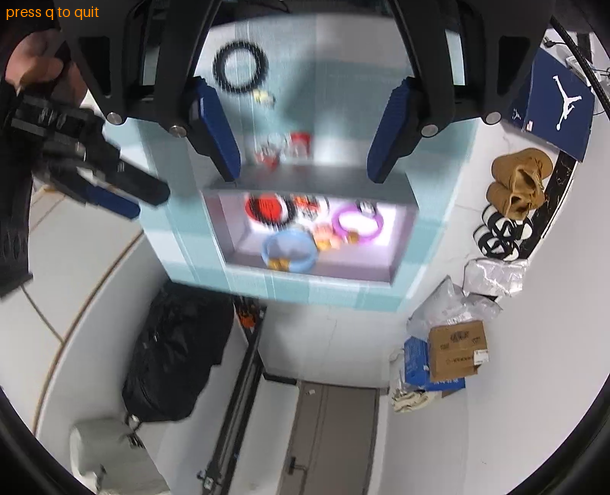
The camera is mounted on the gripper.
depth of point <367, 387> approximately 202 centimeters
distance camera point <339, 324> approximately 122 centimeters
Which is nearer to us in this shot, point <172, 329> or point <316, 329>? point <172, 329>
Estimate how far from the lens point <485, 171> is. approximately 55 centimeters
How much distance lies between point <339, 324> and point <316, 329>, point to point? approximately 16 centimeters
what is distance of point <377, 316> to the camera approximately 111 centimeters
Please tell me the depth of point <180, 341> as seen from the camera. approximately 45 centimeters
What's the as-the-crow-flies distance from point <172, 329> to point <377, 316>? approximately 96 centimeters
